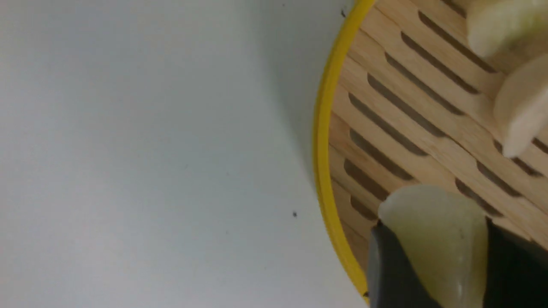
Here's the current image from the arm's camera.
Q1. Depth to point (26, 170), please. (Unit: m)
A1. Approx. 0.260 m.

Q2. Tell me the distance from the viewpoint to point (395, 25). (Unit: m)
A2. Approx. 0.208 m.

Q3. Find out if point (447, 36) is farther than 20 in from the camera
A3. No.

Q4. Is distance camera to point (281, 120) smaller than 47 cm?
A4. Yes.

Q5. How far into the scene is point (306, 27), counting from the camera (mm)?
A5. Approx. 241 mm.

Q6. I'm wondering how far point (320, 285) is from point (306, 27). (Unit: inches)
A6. Approx. 6.4 in.

